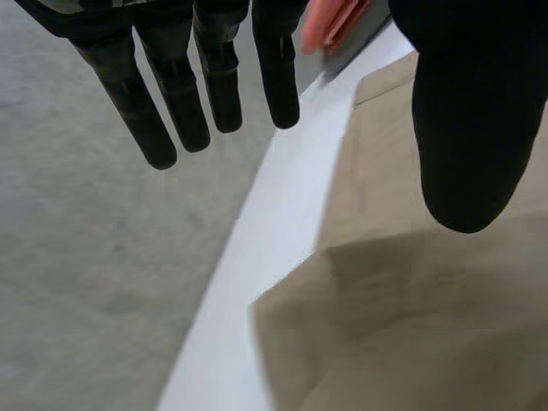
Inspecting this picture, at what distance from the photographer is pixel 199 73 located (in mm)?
779

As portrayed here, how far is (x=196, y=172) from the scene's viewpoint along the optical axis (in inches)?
25.42

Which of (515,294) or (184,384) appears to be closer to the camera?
(515,294)

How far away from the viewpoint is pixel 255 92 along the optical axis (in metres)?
0.875

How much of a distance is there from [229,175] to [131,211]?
0.218m

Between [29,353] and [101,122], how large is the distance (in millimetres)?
368

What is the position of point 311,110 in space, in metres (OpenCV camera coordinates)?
(0.070, -0.188, 0.642)

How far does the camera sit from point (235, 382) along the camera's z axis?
0.297 m

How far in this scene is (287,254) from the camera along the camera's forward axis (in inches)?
14.07

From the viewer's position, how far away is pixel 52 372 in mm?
391

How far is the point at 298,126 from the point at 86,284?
452 mm

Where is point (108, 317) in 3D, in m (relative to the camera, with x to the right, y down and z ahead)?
(-0.225, 0.147, 0.450)

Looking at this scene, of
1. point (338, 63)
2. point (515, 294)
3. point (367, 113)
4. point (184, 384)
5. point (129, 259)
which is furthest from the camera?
point (338, 63)

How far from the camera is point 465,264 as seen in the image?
0.547ft

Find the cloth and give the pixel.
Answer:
(412,325)

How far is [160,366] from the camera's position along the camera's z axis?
1.510ft

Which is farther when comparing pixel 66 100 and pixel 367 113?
pixel 66 100

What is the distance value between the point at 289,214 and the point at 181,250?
231 millimetres
